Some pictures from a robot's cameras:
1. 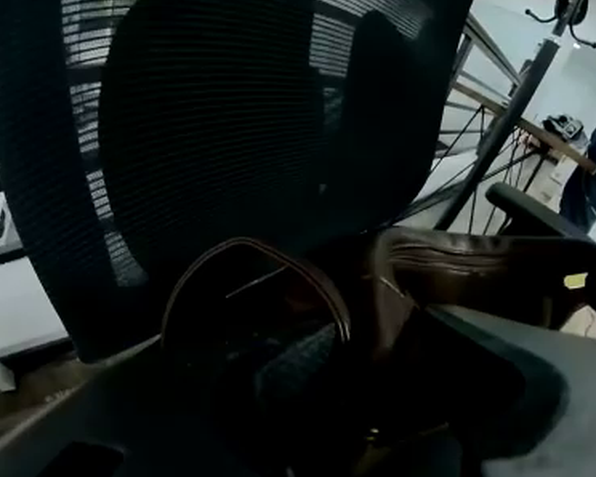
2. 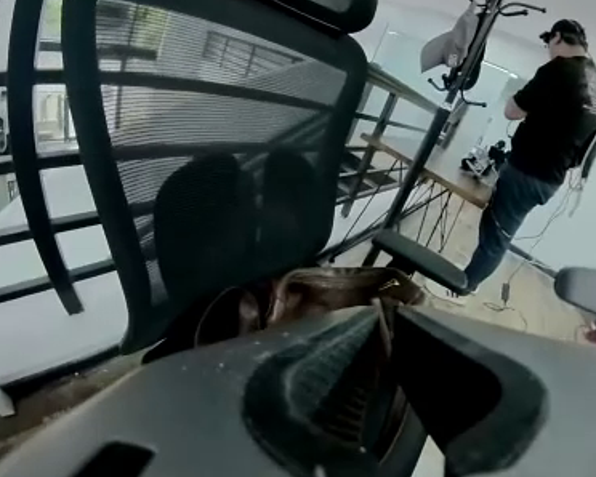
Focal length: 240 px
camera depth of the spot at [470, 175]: 99 centimetres
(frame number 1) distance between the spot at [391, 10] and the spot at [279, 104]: 15 centimetres
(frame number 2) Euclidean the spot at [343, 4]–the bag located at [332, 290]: 52 centimetres
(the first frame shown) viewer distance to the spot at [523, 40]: 123 centimetres
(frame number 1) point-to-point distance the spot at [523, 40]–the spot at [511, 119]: 257 centimetres
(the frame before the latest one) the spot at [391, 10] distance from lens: 15 centimetres
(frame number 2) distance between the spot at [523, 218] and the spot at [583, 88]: 68 centimetres
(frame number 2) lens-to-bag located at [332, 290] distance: 44 centimetres
